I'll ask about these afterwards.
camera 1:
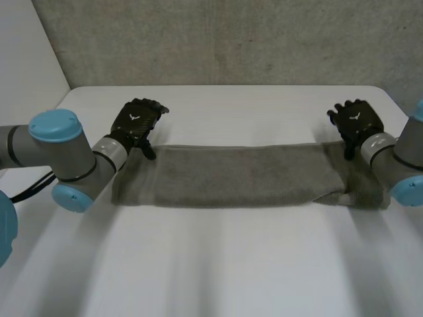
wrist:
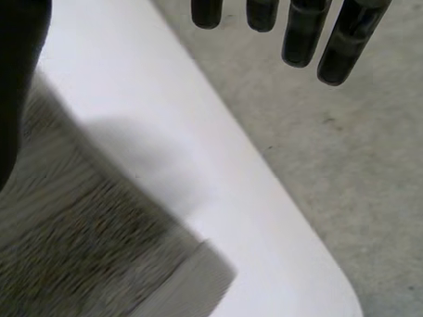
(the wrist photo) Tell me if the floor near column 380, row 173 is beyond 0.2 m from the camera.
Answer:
Yes.
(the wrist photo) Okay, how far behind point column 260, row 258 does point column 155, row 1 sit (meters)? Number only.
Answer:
0.205
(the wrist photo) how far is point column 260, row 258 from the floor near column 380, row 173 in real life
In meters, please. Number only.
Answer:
0.249
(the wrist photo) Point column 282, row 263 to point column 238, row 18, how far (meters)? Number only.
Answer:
0.335
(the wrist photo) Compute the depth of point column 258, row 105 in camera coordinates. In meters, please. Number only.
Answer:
0.531
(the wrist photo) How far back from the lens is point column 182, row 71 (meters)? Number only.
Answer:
0.483
